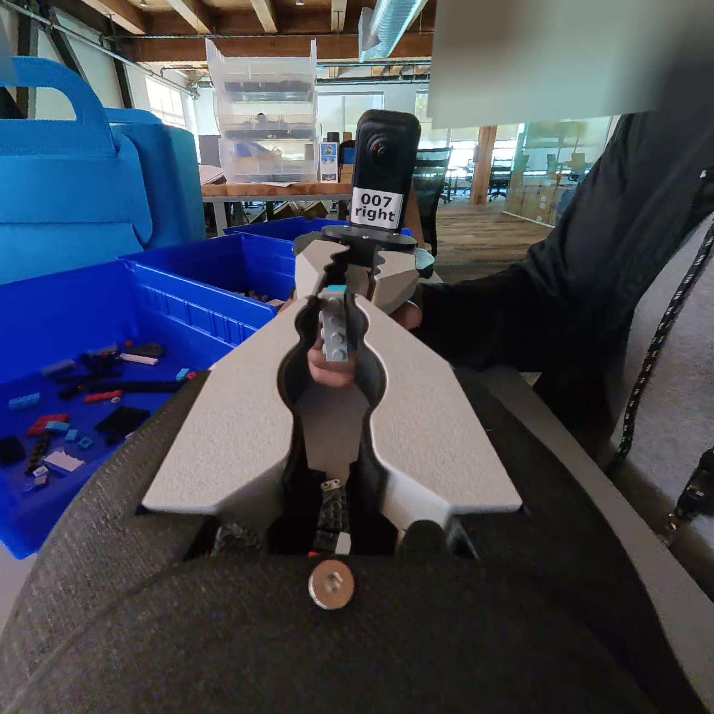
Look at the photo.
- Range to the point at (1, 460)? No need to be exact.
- ~0.27 m
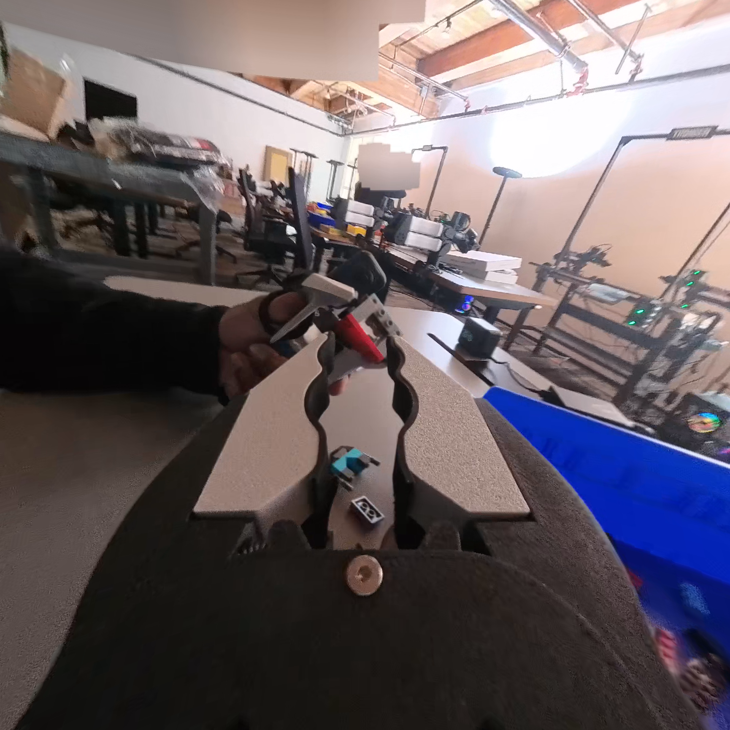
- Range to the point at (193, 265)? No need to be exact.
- ~2.32 m
